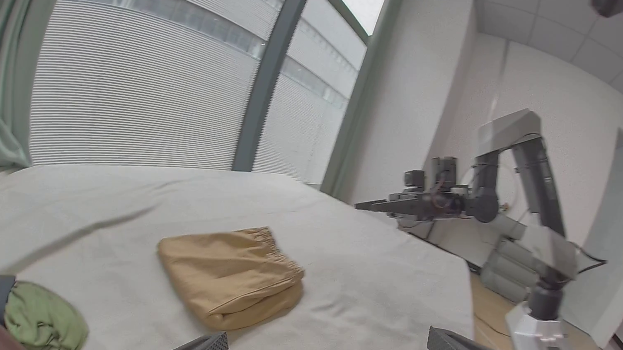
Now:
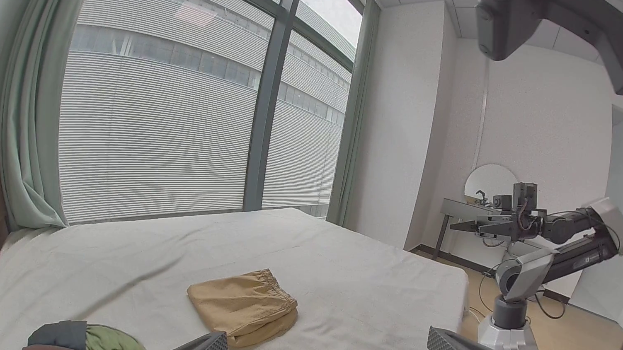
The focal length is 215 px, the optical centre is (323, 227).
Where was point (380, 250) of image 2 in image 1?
[381, 229]
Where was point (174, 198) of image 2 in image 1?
[156, 145]
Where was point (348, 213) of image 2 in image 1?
[340, 194]
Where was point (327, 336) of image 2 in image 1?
[342, 319]
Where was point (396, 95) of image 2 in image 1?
[409, 76]
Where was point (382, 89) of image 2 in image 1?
[395, 68]
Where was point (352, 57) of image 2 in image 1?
[370, 32]
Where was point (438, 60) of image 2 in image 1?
[458, 49]
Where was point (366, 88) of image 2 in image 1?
[378, 67]
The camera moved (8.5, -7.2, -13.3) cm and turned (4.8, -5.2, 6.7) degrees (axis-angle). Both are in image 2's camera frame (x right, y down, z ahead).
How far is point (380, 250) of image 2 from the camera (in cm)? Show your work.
Match in image 1: (381, 229)
Lens distortion: small
With the camera's turn undone = (381, 229) rotated by (-4.8, 5.2, -6.7) degrees = (404, 239)
Disparity in x = 404 - 380 = 24 px
Pixels from centre = 404 - 323 = 81 px
Depth = (focal length * move right - pixels from centre * move ahead) / disparity = (215 * 8.5 - 81 * (-13.3)) / 24 = (1827.5 - (-1077.3)) / 24 = 2904.8 / 24 = 121.0 cm
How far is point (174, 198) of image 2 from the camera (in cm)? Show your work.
Match in image 1: (156, 145)
Lens distortion: too large to triangulate
Depth by eye ~ 118.7 cm
